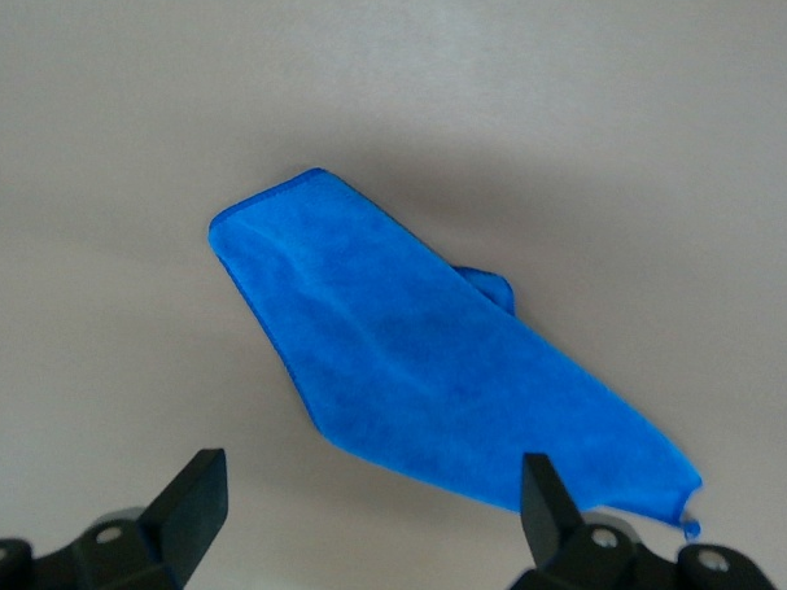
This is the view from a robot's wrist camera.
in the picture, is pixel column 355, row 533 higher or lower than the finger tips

In the picture, pixel column 355, row 533 appears lower than the finger tips.

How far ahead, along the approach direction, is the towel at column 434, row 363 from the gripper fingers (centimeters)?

Around 16.9 cm forward.

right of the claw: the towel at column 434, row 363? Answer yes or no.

Yes

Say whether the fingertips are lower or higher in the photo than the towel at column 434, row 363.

In the photo, the fingertips appear lower than the towel at column 434, row 363.

